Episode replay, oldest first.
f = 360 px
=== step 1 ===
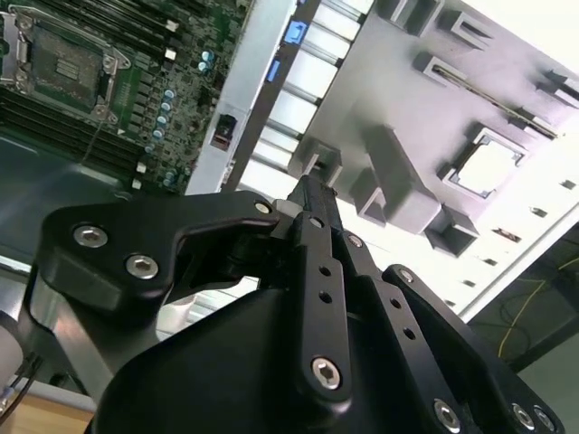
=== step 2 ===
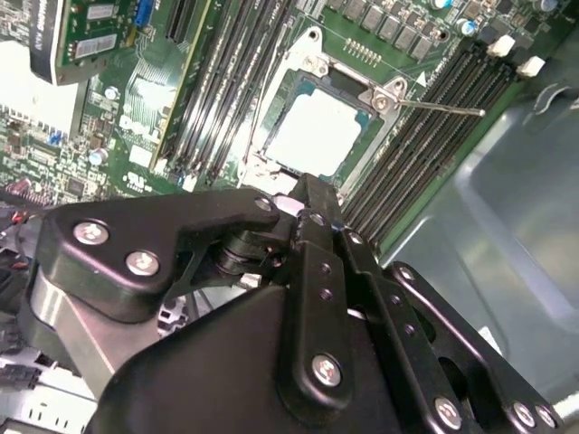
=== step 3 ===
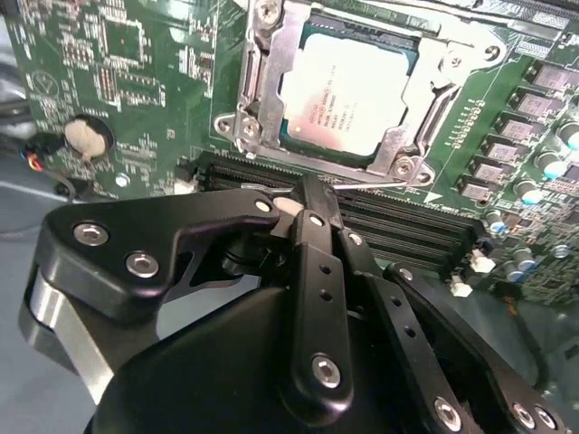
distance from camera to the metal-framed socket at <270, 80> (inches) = 5.6
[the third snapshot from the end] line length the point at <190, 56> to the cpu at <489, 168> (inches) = 11.9
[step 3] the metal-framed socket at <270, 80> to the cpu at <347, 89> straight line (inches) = 1.2
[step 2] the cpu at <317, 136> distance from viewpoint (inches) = 8.5
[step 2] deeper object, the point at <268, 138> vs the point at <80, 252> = point at <268, 138>
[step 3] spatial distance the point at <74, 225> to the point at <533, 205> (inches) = 7.4
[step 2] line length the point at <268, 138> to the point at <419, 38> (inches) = 4.0
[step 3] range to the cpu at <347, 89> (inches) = 5.5
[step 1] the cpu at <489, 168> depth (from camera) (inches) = 13.9
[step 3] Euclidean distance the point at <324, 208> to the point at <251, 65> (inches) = 2.4
